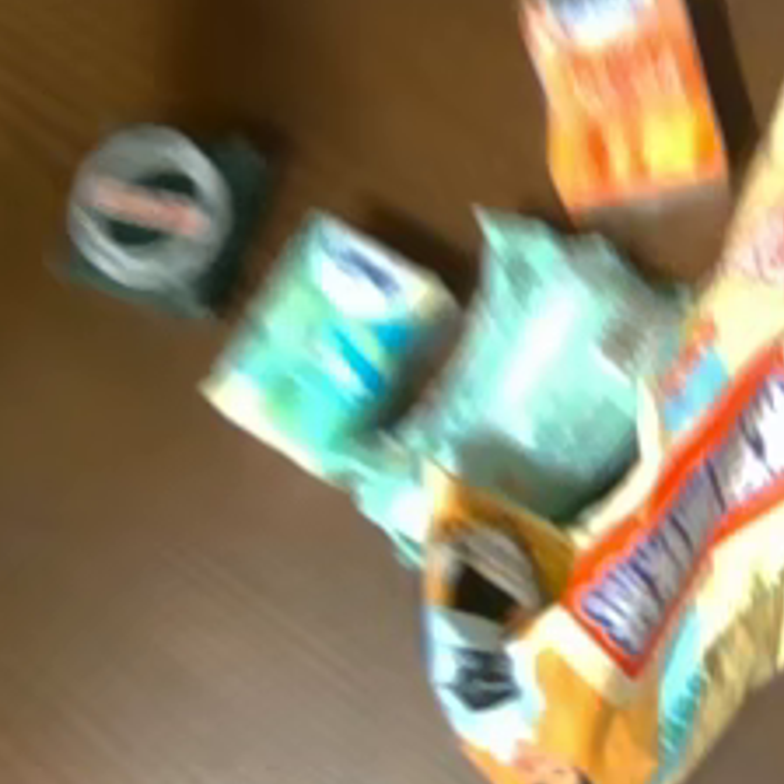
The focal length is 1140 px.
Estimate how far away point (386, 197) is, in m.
0.41
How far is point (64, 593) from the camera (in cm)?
40.5
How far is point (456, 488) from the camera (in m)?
0.32
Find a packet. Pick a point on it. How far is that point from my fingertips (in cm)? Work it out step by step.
Where the fingertips would meet: pixel (365, 689), depth: about 9.5 cm
Packet: pixel (351, 309), depth: about 36.4 cm
Forward = object depth - fingertip depth = 36.4 - 9.5 = 26.9 cm
Right of the fingertips: about -0.5 cm
Down from the fingertips: about -2.3 cm
Straight-line distance = sqrt(forward^2 + right^2 + down^2) = sqrt(26.9^2 + (-0.5)^2 + (-2.3)^2) = 27.0 cm
